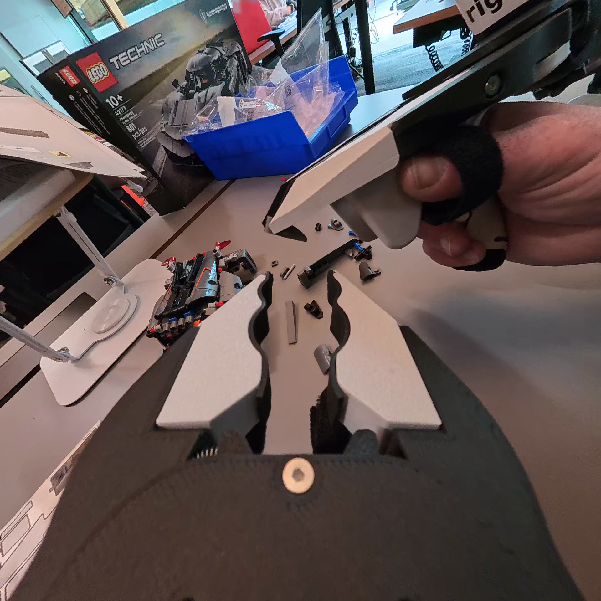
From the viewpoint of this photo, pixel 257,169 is 50.8 centimetres away.
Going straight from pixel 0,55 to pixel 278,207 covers 786.0 centimetres.
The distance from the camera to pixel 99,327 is 36.8 centimetres.
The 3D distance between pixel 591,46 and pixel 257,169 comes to 46.7 centimetres.
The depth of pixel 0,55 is 433.8 centimetres.
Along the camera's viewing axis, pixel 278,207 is 12.3 centimetres out.
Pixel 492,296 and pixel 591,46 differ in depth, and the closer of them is pixel 591,46.
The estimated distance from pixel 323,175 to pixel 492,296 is 19.0 centimetres.
